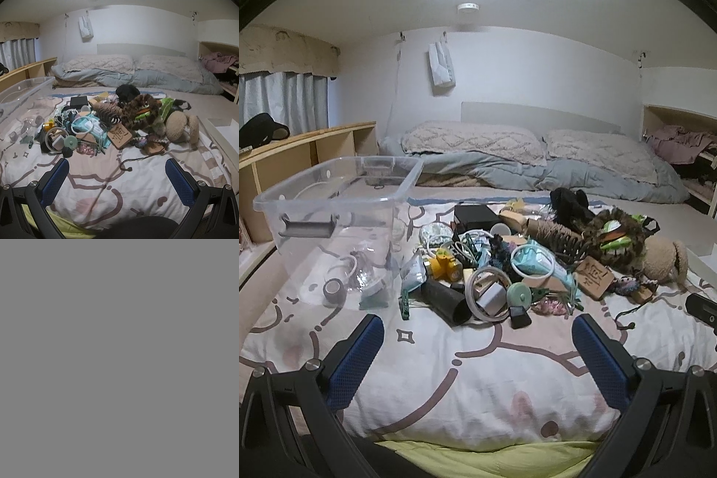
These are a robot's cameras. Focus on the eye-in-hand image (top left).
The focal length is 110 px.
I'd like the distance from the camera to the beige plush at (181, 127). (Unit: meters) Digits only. 0.324
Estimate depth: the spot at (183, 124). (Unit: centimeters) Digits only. 32.1
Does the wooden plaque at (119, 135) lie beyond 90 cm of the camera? no
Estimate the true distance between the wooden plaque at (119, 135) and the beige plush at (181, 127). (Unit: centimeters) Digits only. 20.4
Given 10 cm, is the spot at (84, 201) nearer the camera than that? no
